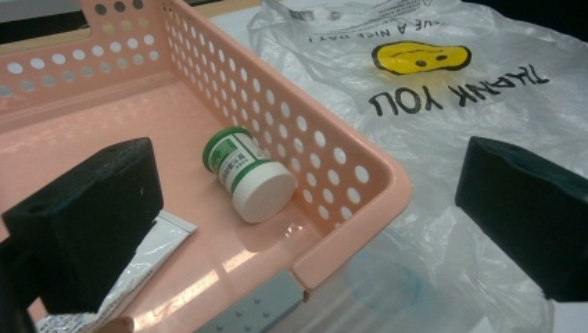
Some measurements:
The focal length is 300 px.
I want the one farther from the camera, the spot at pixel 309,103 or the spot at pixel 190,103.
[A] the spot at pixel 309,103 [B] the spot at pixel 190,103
B
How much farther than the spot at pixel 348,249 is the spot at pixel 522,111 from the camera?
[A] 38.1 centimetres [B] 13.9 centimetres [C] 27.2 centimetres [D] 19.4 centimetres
D
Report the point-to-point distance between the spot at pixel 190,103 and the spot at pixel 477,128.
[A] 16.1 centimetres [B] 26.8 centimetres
B
